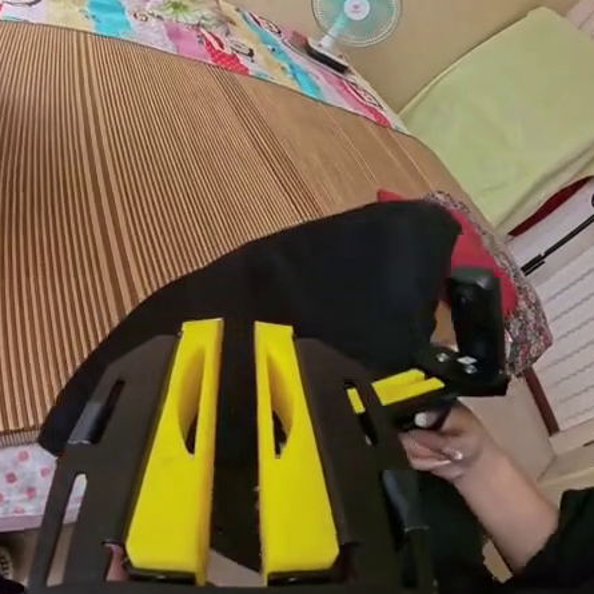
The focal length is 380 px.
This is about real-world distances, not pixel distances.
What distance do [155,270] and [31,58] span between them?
530mm

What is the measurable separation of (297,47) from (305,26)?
0.286m

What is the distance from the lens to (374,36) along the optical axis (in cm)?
137.7

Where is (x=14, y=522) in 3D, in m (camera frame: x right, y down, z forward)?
(-0.237, 0.189, 0.223)

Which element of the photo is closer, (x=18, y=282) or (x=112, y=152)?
(x=18, y=282)

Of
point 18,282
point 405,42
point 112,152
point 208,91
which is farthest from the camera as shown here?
point 405,42

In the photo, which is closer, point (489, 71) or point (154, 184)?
point (154, 184)

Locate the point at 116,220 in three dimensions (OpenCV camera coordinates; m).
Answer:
(-0.216, -0.097, 0.421)

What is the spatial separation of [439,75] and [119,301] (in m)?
2.482

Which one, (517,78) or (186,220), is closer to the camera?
(186,220)

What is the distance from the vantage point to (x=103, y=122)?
509 millimetres

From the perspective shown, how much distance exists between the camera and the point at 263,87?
3.043 feet

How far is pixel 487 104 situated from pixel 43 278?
241.8cm

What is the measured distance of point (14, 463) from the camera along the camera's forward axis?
22.6 centimetres

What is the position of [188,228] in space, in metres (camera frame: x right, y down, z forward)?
(-0.141, -0.092, 0.480)

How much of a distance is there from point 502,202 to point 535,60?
907 millimetres

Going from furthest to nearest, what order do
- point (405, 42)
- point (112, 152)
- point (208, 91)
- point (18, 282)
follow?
point (405, 42)
point (208, 91)
point (112, 152)
point (18, 282)

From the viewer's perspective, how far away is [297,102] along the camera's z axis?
98.6 cm

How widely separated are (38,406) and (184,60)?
85.3 centimetres

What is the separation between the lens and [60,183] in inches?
15.84

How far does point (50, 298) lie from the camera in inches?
12.53

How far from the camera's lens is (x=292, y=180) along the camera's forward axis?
27.82 inches

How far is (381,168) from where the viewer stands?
1015 millimetres
